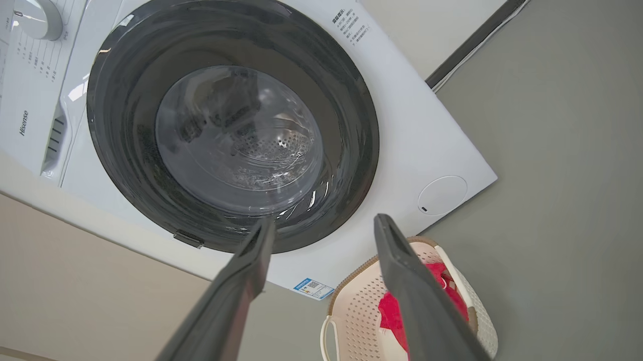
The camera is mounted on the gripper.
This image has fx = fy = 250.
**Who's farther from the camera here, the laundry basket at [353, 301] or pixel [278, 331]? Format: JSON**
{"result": "pixel [278, 331]"}

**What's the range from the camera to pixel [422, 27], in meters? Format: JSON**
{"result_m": 0.949}

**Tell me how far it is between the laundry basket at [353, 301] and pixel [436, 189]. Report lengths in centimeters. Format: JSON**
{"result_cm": 33.3}

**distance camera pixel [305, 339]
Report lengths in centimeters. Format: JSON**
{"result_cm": 81.1}

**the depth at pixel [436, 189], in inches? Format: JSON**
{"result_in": 23.1}

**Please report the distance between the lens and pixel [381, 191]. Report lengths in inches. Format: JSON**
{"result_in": 22.5}

